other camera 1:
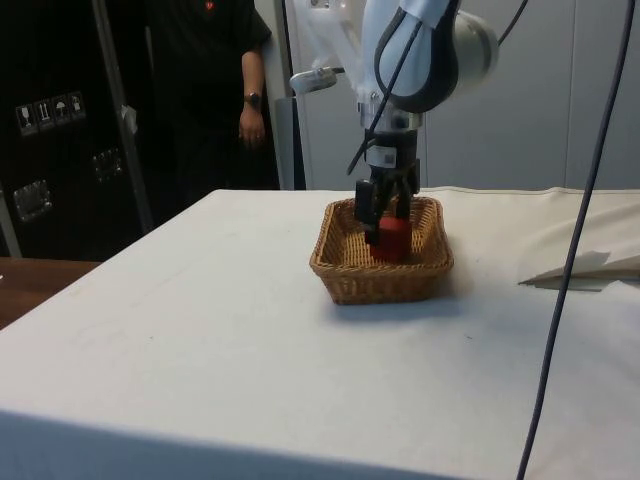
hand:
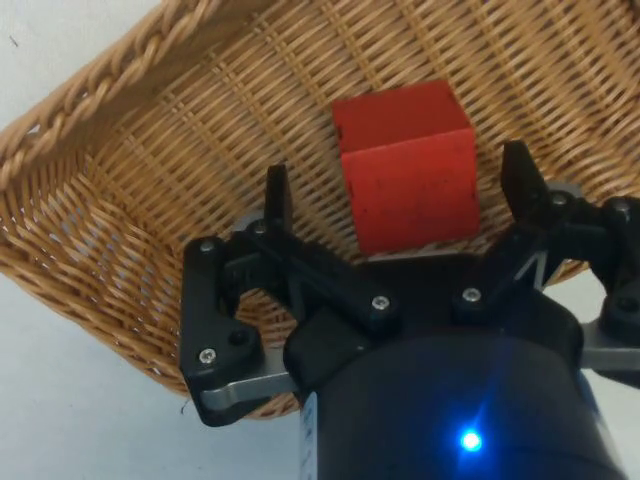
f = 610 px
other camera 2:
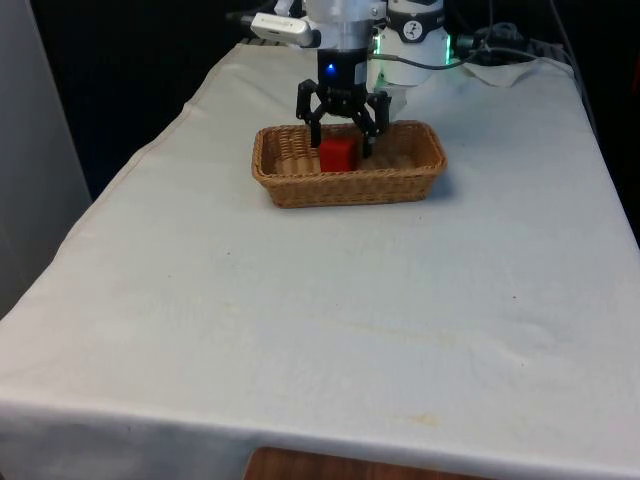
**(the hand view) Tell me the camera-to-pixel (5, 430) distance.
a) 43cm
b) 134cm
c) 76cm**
a

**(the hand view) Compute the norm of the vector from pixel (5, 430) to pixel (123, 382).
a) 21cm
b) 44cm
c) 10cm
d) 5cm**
c

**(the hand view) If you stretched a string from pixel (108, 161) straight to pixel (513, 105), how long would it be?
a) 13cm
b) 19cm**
b

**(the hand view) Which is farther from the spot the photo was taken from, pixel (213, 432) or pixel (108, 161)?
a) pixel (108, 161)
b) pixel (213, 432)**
b

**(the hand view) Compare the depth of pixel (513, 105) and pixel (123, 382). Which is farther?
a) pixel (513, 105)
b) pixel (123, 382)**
b

